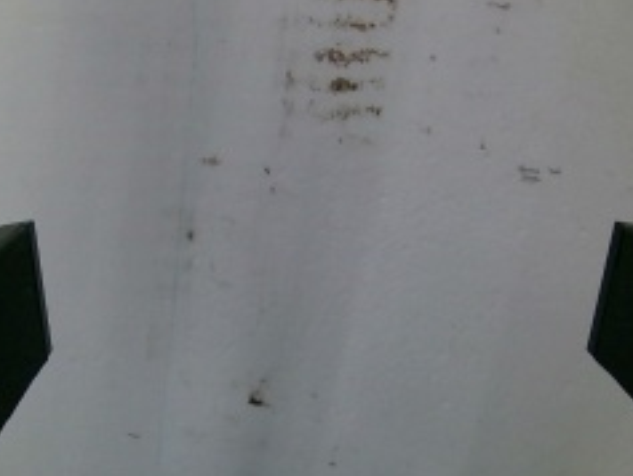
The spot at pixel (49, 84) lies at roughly 22.9 centimetres from the camera.
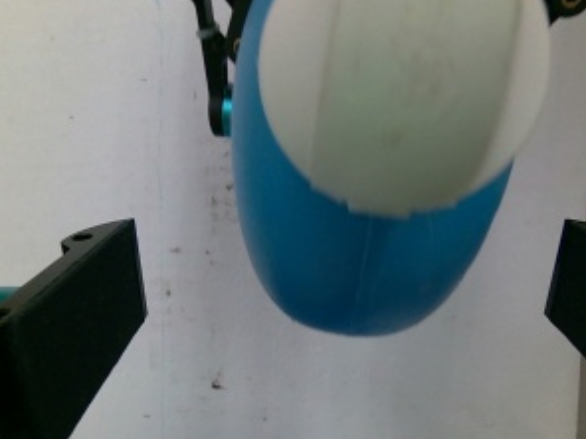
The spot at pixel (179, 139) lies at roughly 31.0 centimetres from the camera.
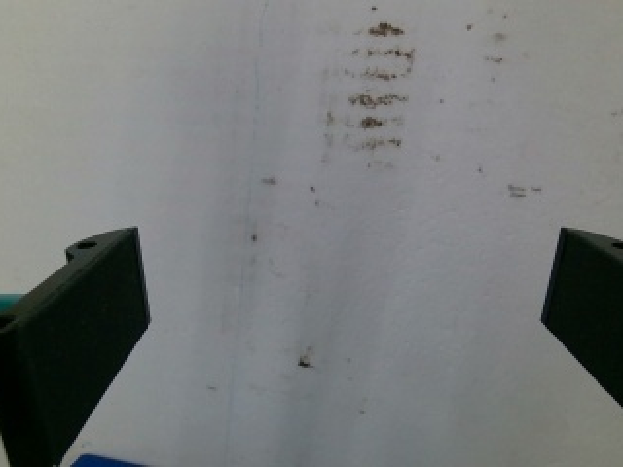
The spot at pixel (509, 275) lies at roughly 21.7 centimetres from the camera.
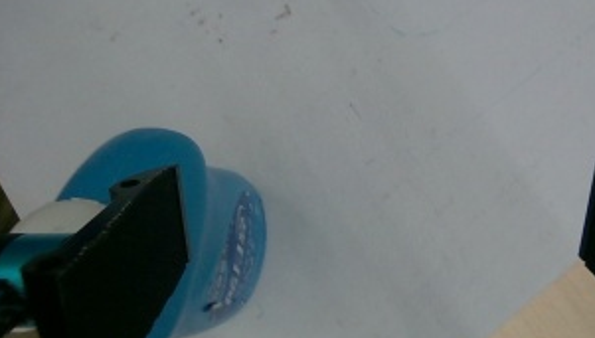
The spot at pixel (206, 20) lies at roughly 33.9 centimetres from the camera.
